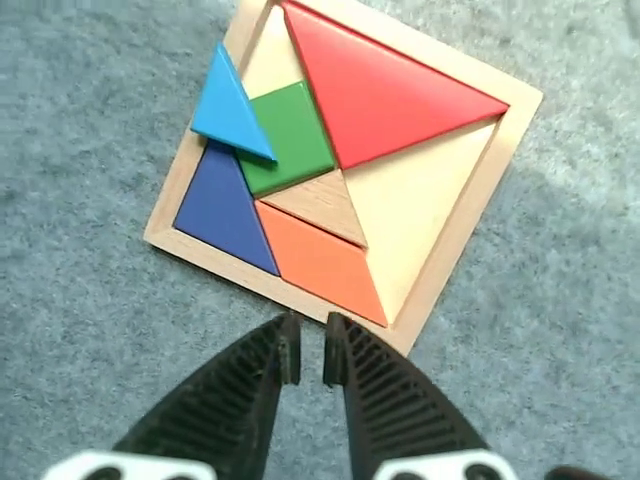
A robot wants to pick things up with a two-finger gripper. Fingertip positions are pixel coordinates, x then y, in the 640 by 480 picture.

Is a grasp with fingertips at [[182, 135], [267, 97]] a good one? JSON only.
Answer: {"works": true}

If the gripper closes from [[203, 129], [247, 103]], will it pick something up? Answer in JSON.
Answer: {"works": false, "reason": "too_narrow"}

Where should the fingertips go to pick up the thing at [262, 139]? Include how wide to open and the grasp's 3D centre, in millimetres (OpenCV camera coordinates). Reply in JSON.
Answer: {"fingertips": [[172, 142], [278, 89]], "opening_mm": 46, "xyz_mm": [-41, -48, 175]}

